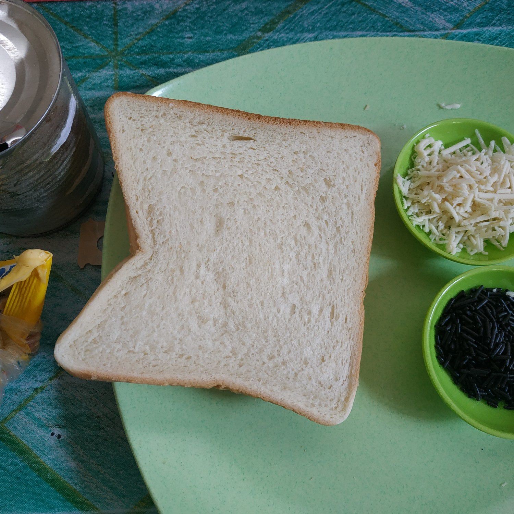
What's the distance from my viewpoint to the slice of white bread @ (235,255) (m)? 0.276 metres
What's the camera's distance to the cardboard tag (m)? 0.306 metres
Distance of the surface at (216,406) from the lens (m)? 0.282 metres
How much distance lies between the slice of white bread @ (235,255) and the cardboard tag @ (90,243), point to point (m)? 0.074 metres
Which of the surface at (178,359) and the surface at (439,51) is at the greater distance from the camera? The surface at (439,51)
